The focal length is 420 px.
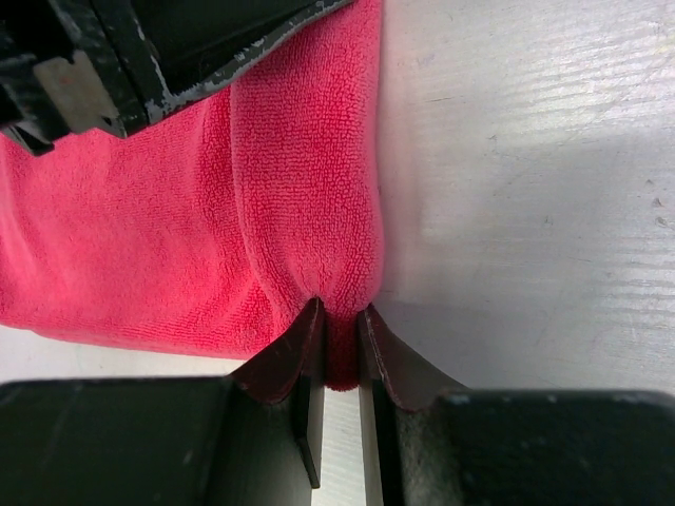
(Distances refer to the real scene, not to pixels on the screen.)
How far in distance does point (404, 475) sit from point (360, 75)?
113 mm

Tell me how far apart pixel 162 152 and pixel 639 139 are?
0.563 feet

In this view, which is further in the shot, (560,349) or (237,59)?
(560,349)

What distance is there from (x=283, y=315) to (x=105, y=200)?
0.381 ft

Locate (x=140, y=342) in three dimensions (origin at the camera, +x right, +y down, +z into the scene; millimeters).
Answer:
(-107, 43, 214)

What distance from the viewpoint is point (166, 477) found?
3.0 cm

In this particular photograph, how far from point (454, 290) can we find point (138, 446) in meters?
0.119

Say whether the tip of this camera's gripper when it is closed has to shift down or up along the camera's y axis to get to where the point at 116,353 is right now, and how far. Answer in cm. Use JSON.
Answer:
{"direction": "down", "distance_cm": 3.9}

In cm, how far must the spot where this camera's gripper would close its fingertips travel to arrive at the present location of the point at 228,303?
5.5

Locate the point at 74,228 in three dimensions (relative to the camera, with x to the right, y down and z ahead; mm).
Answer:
(-144, -17, 217)

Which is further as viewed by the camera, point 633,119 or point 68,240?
point 68,240

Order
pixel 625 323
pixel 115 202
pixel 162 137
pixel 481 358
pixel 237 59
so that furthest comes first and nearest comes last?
pixel 115 202, pixel 162 137, pixel 481 358, pixel 625 323, pixel 237 59

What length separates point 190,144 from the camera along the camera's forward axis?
169 mm

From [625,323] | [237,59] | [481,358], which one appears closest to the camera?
[237,59]

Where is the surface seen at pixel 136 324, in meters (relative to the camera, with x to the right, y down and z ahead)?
(-0.107, 0.033, 0.211)

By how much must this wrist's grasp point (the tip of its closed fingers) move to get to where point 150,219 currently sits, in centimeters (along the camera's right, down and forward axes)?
(-8.9, -3.6, 4.2)

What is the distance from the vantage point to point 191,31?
0.082 meters

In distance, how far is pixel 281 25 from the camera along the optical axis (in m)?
0.102

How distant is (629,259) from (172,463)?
0.122m

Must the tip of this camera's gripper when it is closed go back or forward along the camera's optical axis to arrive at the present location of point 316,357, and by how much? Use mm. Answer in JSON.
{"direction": "back", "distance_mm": 55}

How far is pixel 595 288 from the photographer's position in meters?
0.117

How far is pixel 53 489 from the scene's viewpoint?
0.095 feet

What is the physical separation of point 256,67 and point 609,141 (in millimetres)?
108

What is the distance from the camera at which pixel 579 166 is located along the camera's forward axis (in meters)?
0.113

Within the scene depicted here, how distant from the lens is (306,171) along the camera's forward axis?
0.137 metres

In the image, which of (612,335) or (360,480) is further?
(360,480)

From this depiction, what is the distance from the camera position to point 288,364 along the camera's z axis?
8.9cm
